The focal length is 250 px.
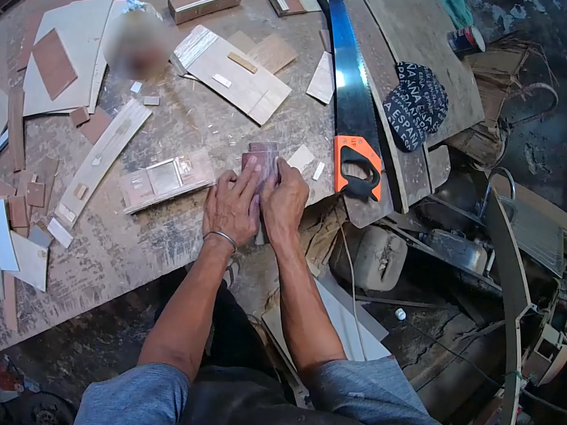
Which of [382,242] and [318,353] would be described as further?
[382,242]

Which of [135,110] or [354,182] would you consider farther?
[354,182]

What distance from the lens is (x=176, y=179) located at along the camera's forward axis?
1.364 ft

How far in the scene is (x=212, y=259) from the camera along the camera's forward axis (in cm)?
39.9

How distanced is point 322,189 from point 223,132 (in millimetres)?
241

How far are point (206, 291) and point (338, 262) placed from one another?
1.03 metres

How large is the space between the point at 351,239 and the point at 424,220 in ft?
1.42

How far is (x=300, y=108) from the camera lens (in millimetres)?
503

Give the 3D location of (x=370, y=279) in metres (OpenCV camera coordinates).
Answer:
(0.410, 0.306, 1.103)

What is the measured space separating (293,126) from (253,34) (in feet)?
0.74

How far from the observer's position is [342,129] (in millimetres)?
522

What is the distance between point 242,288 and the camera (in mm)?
1292

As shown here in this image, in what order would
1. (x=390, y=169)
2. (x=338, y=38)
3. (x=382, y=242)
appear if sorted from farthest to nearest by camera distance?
(x=382, y=242)
(x=390, y=169)
(x=338, y=38)

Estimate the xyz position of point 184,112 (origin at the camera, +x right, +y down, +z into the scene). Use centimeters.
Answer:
(-18.0, -18.9, 42.1)

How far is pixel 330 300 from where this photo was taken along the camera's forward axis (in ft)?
3.83

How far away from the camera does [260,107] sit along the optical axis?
45.8cm

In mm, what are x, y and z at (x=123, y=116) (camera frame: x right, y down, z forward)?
(-284, -180, 370)

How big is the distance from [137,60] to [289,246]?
0.46 m

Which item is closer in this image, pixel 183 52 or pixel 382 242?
pixel 183 52

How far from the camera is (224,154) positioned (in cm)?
46.3

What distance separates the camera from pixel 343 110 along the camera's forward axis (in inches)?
20.13

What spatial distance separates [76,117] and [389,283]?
52.82 inches

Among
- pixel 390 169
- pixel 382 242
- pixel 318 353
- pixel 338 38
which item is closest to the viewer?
pixel 318 353
